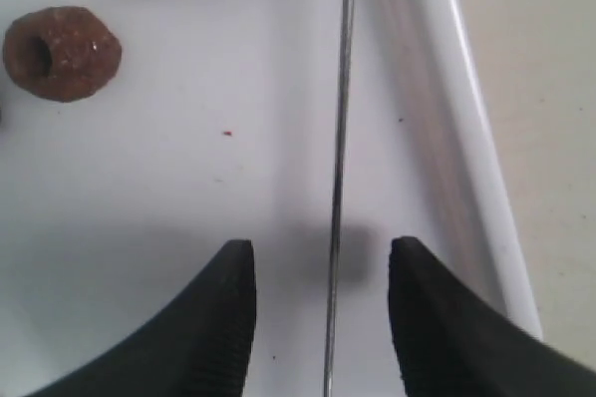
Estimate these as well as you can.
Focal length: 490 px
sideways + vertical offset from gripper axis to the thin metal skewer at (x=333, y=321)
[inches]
Slide 0.1 in to the right and 1.1 in down.

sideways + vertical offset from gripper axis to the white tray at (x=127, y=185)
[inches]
Slide 2.3 in to the left and 0.4 in up.

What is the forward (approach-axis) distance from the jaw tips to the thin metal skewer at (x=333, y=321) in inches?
0.6 in ahead.

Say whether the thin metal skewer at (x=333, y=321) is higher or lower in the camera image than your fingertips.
In the camera image, the thin metal skewer at (x=333, y=321) appears lower than the fingertips.

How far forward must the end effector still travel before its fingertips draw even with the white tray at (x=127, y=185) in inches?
Around 1.3 in forward.

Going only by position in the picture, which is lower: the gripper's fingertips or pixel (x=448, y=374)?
In the picture, pixel (x=448, y=374) appears lower than the gripper's fingertips.

